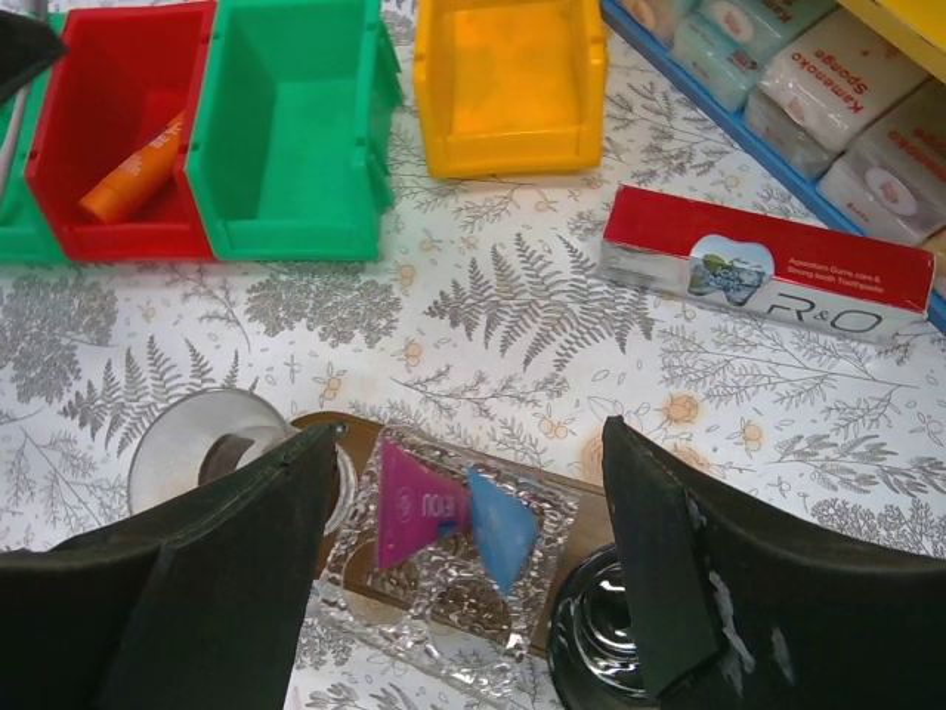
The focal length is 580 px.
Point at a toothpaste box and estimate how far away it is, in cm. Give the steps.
Position in the image: (714, 255)
Edges: (756, 314), (777, 219)
Span in the image = √((777 - 756)² + (314 - 219)²) = 97 px
True span ≈ 5.9 cm
Distance = focal length · true span / span in the image = 580 · 5.9 / 97 = 35.3 cm
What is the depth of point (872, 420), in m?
0.355
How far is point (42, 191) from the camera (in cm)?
39.5
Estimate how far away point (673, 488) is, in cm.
9.8
